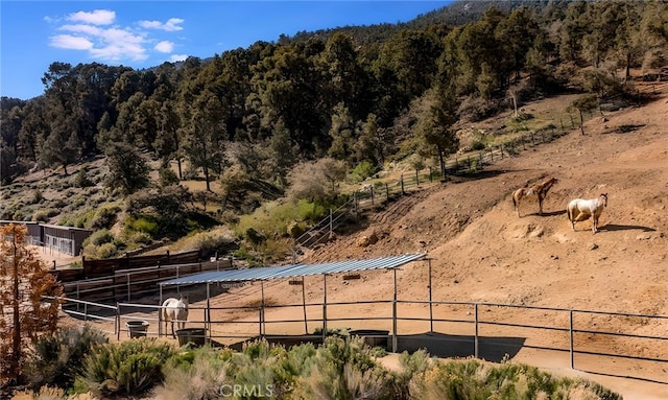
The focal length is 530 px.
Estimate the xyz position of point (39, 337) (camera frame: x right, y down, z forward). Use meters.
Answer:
(-6.95, 3.25, 12.45)

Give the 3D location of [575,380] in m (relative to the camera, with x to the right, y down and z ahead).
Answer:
(3.75, 2.80, 8.19)

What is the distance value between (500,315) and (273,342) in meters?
7.40

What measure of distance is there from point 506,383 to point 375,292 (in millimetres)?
13533

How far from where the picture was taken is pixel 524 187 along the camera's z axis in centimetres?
2684

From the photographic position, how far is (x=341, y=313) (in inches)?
750

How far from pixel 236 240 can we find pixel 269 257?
3.42 metres

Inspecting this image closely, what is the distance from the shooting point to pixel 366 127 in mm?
48719

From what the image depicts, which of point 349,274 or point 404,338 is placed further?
point 349,274

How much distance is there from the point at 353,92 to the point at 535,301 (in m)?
51.8

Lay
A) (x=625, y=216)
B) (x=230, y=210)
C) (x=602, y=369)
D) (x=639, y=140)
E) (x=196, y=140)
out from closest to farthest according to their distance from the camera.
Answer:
(x=602, y=369), (x=625, y=216), (x=639, y=140), (x=230, y=210), (x=196, y=140)

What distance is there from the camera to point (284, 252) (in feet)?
88.5

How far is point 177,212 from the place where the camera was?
127 feet

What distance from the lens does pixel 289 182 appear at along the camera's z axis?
41688 mm

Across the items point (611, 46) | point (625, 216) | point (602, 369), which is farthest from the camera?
point (611, 46)

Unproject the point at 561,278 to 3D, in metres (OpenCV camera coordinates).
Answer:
(7.96, 2.75, 18.53)

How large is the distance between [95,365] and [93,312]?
10701mm

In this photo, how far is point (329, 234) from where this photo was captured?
27688 millimetres

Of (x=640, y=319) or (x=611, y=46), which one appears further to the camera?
(x=611, y=46)

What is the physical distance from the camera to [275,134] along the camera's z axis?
49.3 m

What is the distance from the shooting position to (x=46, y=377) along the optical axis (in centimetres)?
1145

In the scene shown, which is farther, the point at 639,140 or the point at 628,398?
the point at 639,140

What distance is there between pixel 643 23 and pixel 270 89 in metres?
39.1
